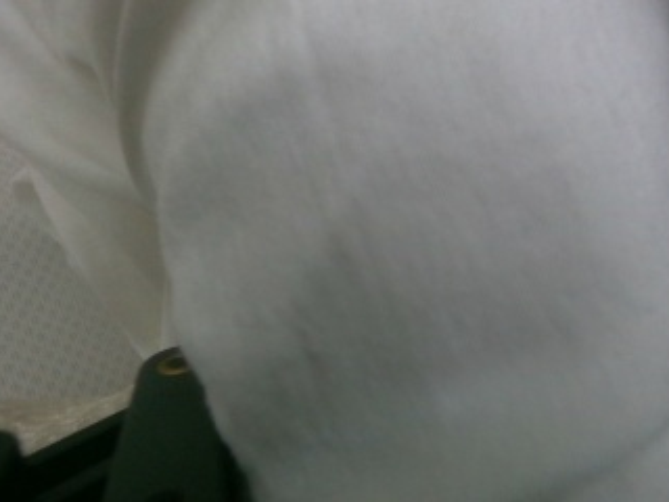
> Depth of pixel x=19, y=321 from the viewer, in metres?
0.153 m.
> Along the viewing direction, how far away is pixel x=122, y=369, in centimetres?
14.9 cm.
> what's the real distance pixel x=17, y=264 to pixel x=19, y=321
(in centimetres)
2.0 cm.
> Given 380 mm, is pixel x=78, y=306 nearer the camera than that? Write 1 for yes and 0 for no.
1
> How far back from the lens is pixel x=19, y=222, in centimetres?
16.6 cm.
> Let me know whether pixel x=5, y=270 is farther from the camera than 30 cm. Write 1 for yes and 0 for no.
0
